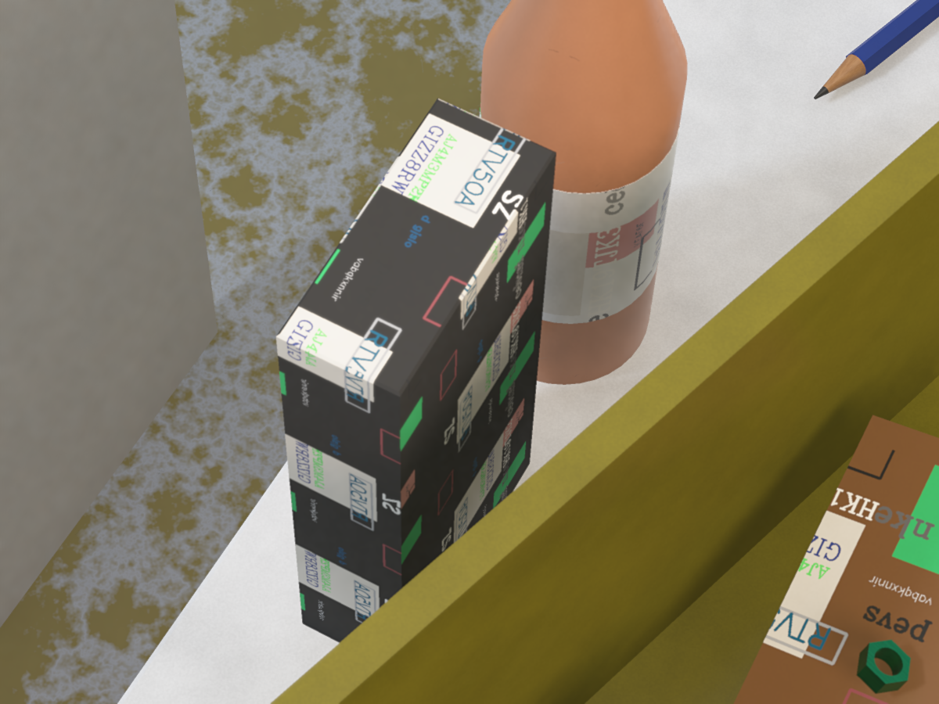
1. The box at (415, 364) — depth?
64.7 centimeters
2. Say which is more distant from the camera: the nut at (891, 659) or the spot at pixel (681, 295).
the spot at pixel (681, 295)
3. Depth to the spot at pixel (548, 520), please.
63.9 centimeters
4. How far off is the spot at pixel (291, 408) from whoever took this picture?
68.1 centimeters
5. How far apart are the box at (415, 364) and the nut at (891, 659) in real space, point to point?
17.5 centimeters
6. Of the spot at pixel (497, 339) and the spot at pixel (120, 339), which has the smaller depth?
the spot at pixel (497, 339)
7. What distance is the spot at pixel (737, 461) from the camera at?
73.6 centimeters
8. How much distance separates the camera from the spot at pixel (448, 143)?
68.1 centimeters
